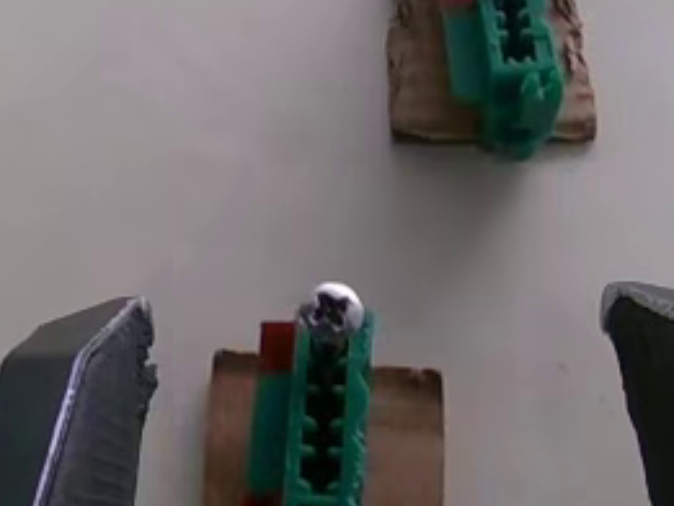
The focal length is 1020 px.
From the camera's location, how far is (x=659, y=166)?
0.467 feet

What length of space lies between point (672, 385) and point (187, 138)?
2.98 inches

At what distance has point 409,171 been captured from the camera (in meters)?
0.141

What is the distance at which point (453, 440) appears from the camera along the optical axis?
0.121 metres

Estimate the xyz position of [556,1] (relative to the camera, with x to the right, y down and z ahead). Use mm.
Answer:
(32, -36, 150)

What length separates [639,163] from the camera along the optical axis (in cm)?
14.3

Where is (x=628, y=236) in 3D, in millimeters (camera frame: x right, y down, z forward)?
(39, -2, 137)

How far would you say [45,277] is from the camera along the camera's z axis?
0.424 ft

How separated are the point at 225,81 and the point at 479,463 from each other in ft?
0.213

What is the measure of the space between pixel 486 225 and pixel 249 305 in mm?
34

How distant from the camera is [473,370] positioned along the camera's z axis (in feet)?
0.415

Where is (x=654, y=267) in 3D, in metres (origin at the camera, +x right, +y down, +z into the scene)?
(0.041, 0.002, 0.135)

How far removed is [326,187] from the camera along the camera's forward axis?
0.456 feet

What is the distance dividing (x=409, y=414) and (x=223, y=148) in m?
0.047

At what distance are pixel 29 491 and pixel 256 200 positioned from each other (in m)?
0.075

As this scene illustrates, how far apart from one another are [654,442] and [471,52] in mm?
62

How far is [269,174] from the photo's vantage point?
0.139 metres

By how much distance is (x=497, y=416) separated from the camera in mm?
123
